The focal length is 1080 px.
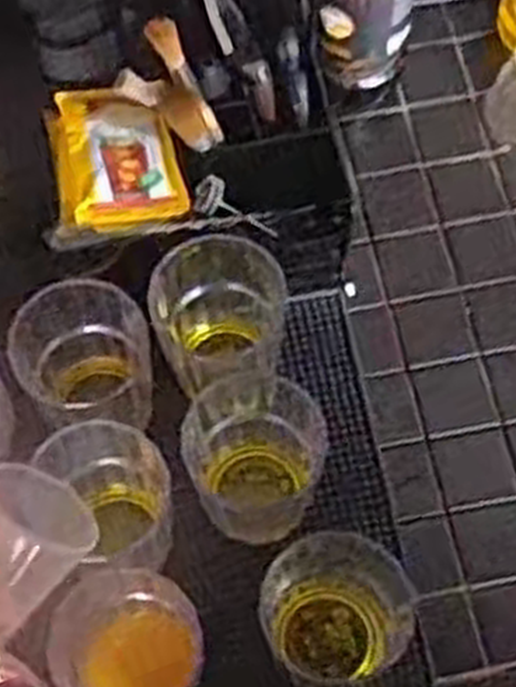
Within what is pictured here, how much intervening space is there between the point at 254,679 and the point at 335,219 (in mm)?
315

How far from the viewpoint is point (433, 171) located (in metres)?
0.793

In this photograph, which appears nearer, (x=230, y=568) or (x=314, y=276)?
(x=230, y=568)

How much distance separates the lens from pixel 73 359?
70.6cm

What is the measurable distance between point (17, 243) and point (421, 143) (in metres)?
0.308

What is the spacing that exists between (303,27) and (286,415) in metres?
0.265

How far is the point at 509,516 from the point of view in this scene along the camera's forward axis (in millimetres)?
686

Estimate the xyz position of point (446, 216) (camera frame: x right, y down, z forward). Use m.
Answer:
(0.133, -0.088, 0.782)

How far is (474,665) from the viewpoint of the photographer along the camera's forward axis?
2.123 feet

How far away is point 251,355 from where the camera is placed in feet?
2.131

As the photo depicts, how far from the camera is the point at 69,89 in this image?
0.703 metres

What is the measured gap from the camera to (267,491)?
0.680 m

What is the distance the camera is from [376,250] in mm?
763

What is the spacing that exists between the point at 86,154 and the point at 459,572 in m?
0.350

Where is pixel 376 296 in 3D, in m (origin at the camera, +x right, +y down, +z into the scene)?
(0.081, -0.031, 0.749)

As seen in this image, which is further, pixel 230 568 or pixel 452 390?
pixel 452 390

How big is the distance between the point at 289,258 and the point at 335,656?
0.867 feet

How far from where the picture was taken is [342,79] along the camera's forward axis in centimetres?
79.2

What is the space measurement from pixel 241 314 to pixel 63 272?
120 millimetres

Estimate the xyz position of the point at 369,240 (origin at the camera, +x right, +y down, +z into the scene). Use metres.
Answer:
(0.077, -0.070, 0.763)
